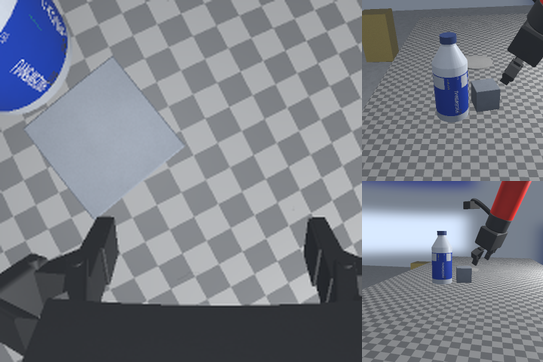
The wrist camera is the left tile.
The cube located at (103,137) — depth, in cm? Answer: ~18.2 centimetres.
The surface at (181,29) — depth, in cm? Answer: ~23.1 centimetres.
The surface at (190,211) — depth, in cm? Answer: ~23.4 centimetres.
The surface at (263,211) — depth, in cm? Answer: ~23.6 centimetres.
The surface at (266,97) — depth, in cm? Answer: ~23.5 centimetres.
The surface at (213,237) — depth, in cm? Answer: ~23.5 centimetres.
